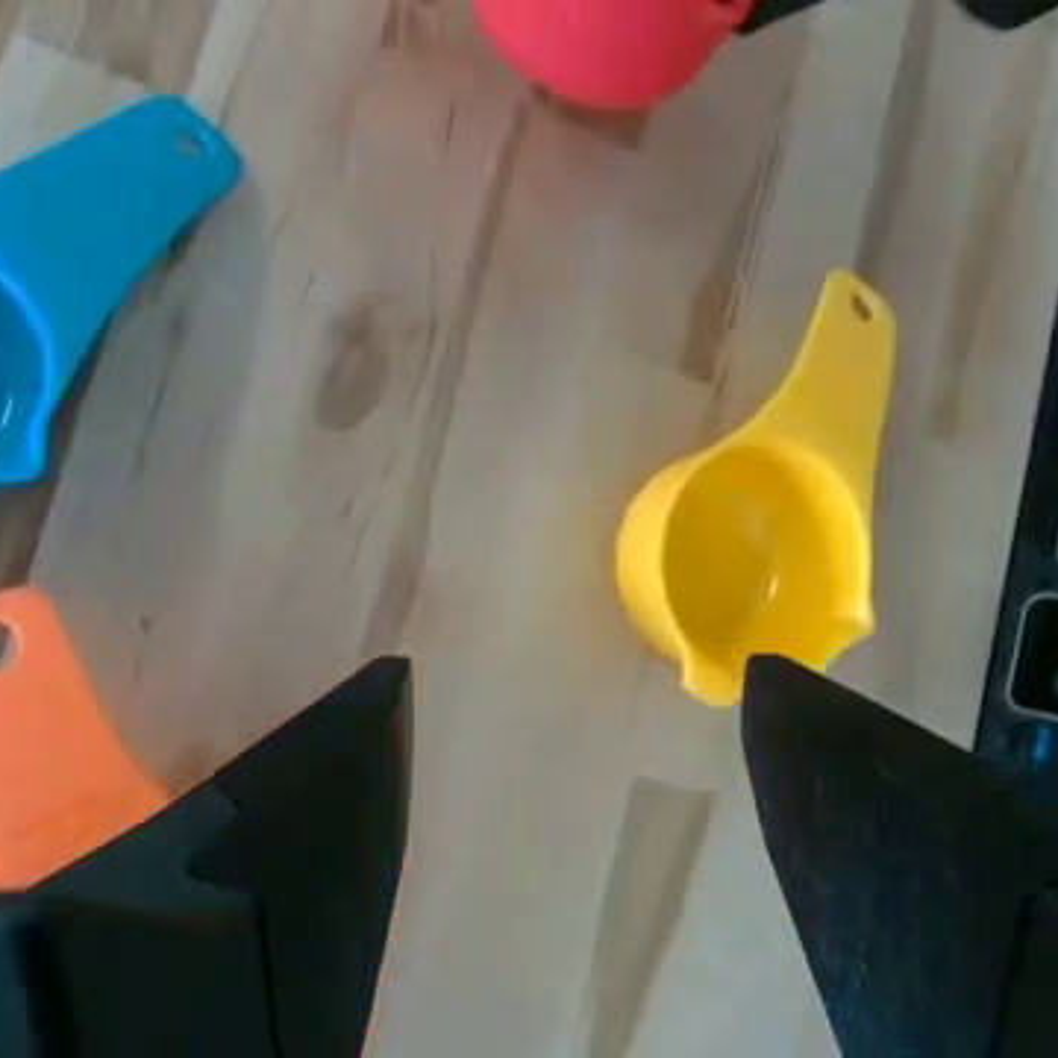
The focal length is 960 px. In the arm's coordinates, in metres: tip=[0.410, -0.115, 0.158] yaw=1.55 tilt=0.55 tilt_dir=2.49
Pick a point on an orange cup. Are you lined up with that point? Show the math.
Orange cup: at (24, 733)
Going straight down, the gripper lands at: (338, 655)
Gap right in the image ≈ -0.074 m
Gap up in the image ≈ -0.014 m
Image right, in the arm's axes = (cos(yaw), sin(yaw)) = (cos(1.55), sin(1.55)) = (0.021, 1.000)
Image up, in the arm's axes = (-sin(yaw), cos(yaw)) = (-1.000, 0.021)
Move = gap right × image right + gap up × image up = -0.074 × (0.021, 1.000) + (-0.014) × (-1.000, 0.021) = (0.012, -0.074) m
New position = tip + move = (0.410, -0.115) + (0.012, -0.074) = (0.422, -0.189) m
Length of the move = √(0.012² + (-0.074)²) = 0.075 m
Lined up (within 0.02 m)? 0.075 ≥ 0.02, so no
